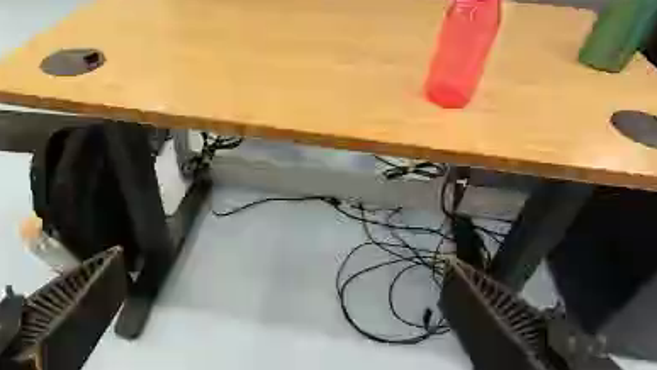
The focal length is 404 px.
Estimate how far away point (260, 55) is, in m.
0.660
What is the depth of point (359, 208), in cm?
135.9
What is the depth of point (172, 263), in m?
1.167
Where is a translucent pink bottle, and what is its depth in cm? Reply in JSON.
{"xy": [467, 40], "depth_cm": 49.5}
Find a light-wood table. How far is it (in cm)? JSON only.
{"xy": [267, 55], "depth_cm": 66.1}
